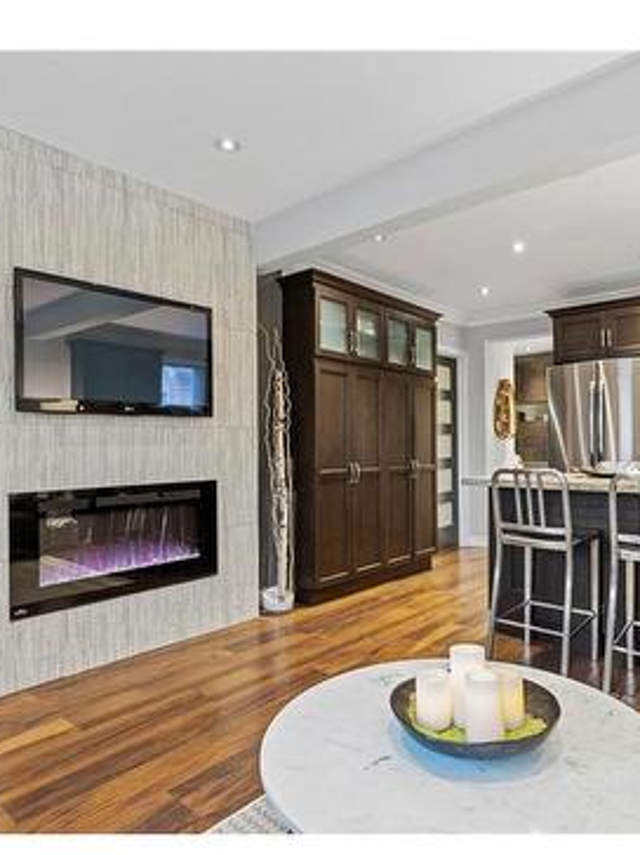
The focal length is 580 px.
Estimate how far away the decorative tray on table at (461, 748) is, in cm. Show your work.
Edges: (392, 712), (560, 716)
Actual size ≈ 37.4 cm
Apparent size = √((560 - 392)² + (716 - 712)²) = 168 px
Depth = focal length · actual size / apparent size = 580 · 37.4 / 168 = 129.1 cm
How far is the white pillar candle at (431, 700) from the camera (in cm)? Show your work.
Edges: (432, 668), (435, 731)
Actual size ≈ 14.2 cm
Apparent size = √((435 - 432)² + (731 - 668)²) = 63 px
Depth = focal length · actual size / apparent size = 580 · 14.2 / 63 = 130.7 cm
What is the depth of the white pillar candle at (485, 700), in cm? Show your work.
Edges: (477, 667), (486, 742)
Actual size ≈ 16.5 cm
Apparent size = √((486 - 477)² + (742 - 667)²) = 76 px
Depth = focal length · actual size / apparent size = 580 · 16.5 / 76 = 125.9 cm
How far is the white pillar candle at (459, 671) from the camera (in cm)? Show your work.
Edges: (461, 643), (461, 725)
Actual size ≈ 20.1 cm
Apparent size = 725 - 643 = 82 px
Depth = focal length · actual size / apparent size = 580 · 20.1 / 82 = 142.2 cm
